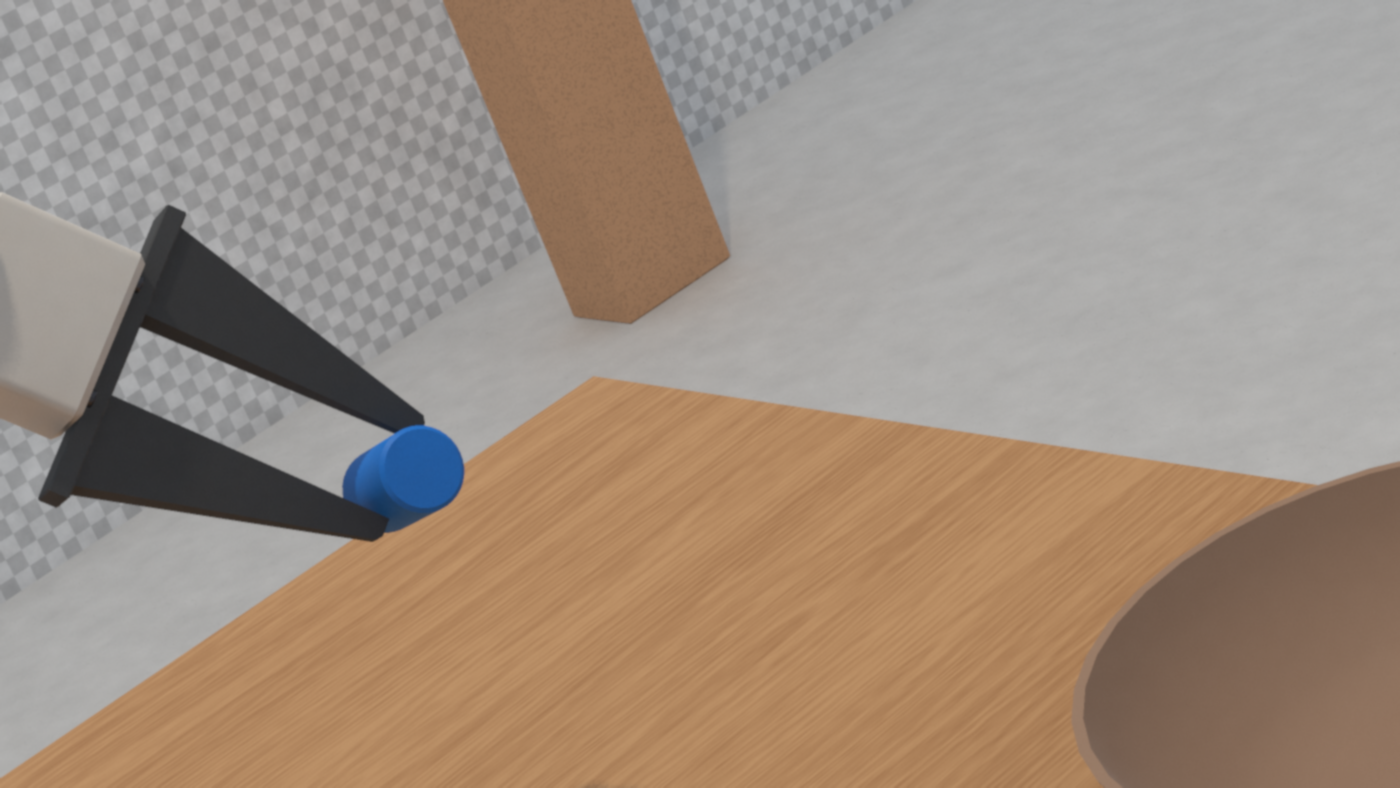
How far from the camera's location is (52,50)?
3.766 metres

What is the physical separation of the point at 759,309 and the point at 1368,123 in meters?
0.815

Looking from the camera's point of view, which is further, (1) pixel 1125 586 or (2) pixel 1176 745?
(1) pixel 1125 586

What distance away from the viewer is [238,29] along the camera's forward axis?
3941 millimetres

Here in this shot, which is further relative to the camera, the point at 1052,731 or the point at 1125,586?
the point at 1125,586

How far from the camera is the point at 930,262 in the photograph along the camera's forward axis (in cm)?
367.8

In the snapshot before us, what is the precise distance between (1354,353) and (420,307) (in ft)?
5.258

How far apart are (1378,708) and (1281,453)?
2180 millimetres

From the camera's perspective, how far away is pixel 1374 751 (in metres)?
0.715

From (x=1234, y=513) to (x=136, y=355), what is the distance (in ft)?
10.373

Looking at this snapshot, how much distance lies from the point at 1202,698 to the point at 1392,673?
51 mm

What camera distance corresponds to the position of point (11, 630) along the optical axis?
368.0 cm

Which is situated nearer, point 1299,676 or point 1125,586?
point 1299,676

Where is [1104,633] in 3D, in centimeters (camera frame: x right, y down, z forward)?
(10.4, 6.1, 72.8)

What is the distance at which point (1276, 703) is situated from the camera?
735 mm

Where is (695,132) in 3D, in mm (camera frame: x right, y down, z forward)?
(-7, -412, 4476)

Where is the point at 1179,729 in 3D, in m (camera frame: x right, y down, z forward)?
(0.122, 0.085, 0.721)

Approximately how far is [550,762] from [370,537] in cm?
12.5

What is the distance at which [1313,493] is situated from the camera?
754 millimetres

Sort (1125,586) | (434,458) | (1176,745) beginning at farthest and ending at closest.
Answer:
1. (1125,586)
2. (434,458)
3. (1176,745)

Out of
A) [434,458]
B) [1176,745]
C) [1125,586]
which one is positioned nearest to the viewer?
[1176,745]

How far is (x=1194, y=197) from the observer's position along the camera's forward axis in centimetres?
355.5

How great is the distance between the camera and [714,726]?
0.856 m
